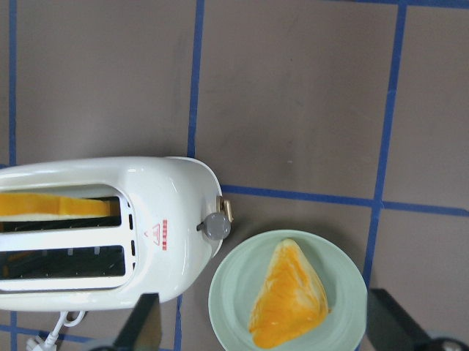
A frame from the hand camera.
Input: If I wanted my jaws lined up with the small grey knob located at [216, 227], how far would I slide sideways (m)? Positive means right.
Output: -0.030
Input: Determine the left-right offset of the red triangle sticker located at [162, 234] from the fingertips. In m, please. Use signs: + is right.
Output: -0.073
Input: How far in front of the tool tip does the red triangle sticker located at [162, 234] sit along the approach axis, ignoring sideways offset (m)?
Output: 0.119
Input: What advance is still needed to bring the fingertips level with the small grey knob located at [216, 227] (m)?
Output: 0.138
